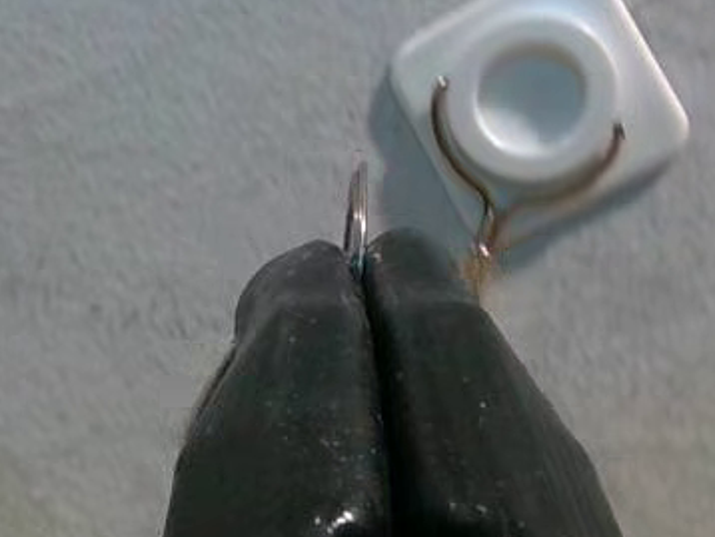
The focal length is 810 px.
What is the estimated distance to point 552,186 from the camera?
0.466 ft

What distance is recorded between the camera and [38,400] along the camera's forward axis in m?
0.193

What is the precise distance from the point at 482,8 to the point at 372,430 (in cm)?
10.7

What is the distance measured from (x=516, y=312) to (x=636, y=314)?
21 millimetres

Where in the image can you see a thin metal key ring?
(352, 210)

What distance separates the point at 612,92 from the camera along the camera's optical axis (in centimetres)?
13.6

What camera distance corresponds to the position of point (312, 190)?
0.544ft

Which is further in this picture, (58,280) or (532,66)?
(58,280)

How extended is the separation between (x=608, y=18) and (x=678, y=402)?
69 millimetres

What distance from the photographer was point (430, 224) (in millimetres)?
159

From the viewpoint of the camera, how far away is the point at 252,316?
7.8 centimetres

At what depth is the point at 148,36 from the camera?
0.173 meters

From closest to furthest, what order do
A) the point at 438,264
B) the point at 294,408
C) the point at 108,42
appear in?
the point at 294,408 < the point at 438,264 < the point at 108,42

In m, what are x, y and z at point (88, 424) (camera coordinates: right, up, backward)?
(-0.065, -0.038, -0.190)

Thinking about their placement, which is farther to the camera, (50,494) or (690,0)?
(50,494)

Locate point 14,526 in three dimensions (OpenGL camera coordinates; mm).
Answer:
(-88, -66, -200)

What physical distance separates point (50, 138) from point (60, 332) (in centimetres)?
4.7

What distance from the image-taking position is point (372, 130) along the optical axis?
16.1 cm
